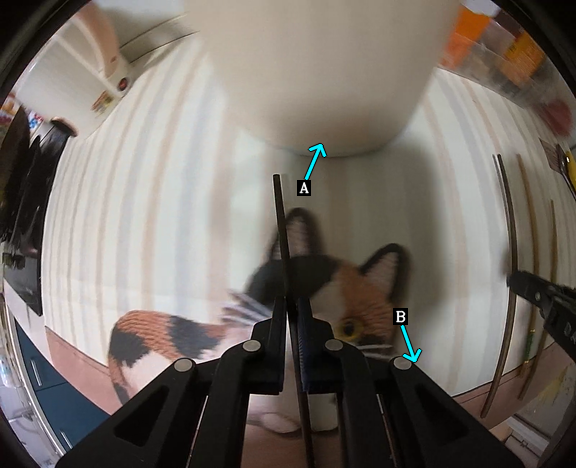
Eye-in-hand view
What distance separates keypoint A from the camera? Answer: It's roughly 12.7 cm from the lens.
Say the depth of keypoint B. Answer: 11.4 cm.
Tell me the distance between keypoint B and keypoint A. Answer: My estimate is 15.4 cm.
